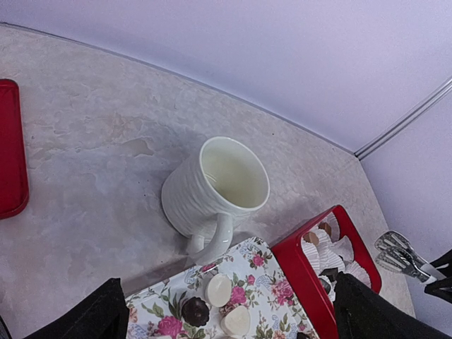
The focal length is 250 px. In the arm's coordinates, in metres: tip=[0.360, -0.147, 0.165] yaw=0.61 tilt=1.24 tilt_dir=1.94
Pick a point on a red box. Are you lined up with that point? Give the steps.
Red box: at (301, 277)
Going straight down, the gripper lands at: (135, 317)
Gap right in the picture: about 0.191 m
Gap up in the picture: about 0.059 m
Picture right, in the arm's axes = (cos(yaw), sin(yaw)) = (cos(0.61), sin(0.61)) = (0.820, 0.573)
Picture up, in the arm's axes = (-sin(yaw), cos(yaw)) = (-0.573, 0.820)
Move = gap right * picture right + gap up * picture up = 0.191 * (0.820, 0.573) + 0.059 * (-0.573, 0.820) = (0.123, 0.158) m
Target = tip + move = (0.360, -0.147) + (0.123, 0.158) = (0.483, 0.011) m
Distance to move = sqrt(0.123^2 + 0.158^2) = 0.200 m
Lined up (within 0.02 m)? 0.200 >= 0.02, so no
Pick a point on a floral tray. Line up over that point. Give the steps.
Floral tray: at (261, 287)
Going straight down, the gripper lands at: (135, 317)
Gap right in the picture: about 0.155 m
Gap up in the picture: about 0.052 m
Picture right, in the arm's axes = (cos(yaw), sin(yaw)) = (cos(0.61), sin(0.61)) = (0.820, 0.573)
Picture up, in the arm's axes = (-sin(yaw), cos(yaw)) = (-0.573, 0.820)
Move = gap right * picture right + gap up * picture up = 0.155 * (0.820, 0.573) + 0.052 * (-0.573, 0.820) = (0.097, 0.131) m
Target = tip + move = (0.360, -0.147) + (0.097, 0.131) = (0.457, -0.016) m
Distance to move = sqrt(0.097^2 + 0.131^2) = 0.163 m
Lined up before the move (within 0.02 m)? 0.163 >= 0.02, so no
